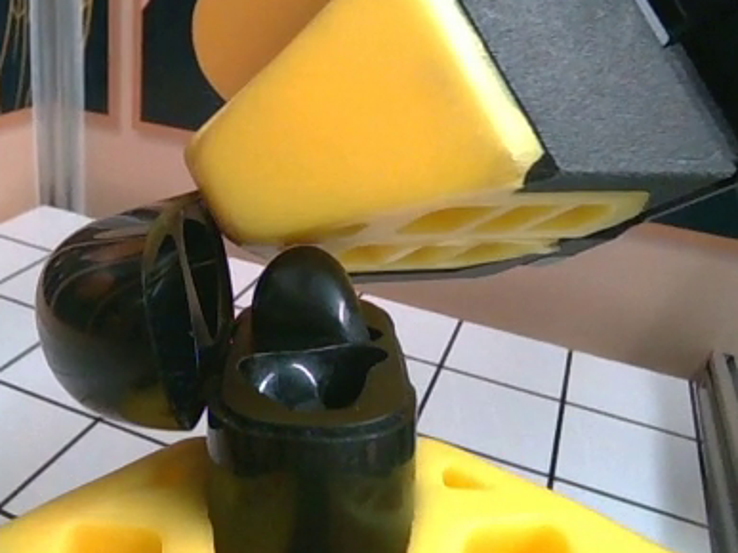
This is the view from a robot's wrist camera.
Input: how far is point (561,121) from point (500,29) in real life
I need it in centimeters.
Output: 1.3 centimeters
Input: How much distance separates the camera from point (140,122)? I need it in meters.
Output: 0.833 meters
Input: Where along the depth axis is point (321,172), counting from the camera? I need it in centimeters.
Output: 9.1 centimeters
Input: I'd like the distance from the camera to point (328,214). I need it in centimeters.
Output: 9.2 centimeters
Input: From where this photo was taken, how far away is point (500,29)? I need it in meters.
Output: 0.091 meters
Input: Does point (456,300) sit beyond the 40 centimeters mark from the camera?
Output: yep
